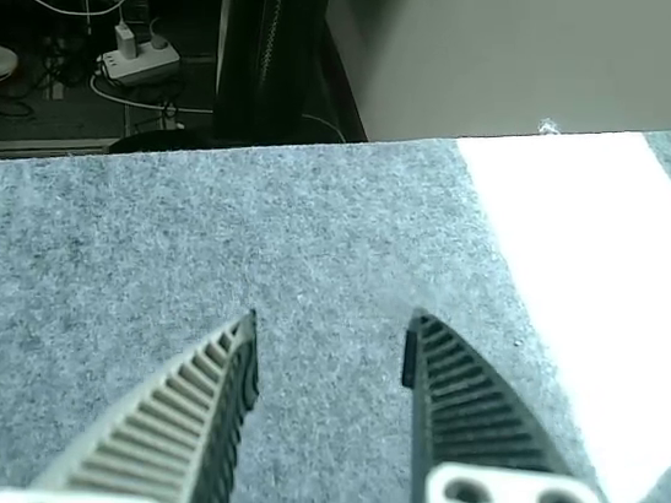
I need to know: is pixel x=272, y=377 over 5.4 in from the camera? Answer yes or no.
Yes
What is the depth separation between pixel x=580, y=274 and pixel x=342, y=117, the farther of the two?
About 33 in
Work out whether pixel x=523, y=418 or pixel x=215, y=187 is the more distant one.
Pixel x=215, y=187
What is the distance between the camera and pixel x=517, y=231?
About 11 in
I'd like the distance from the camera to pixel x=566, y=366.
About 10 in
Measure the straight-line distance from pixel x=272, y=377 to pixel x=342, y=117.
About 38 in
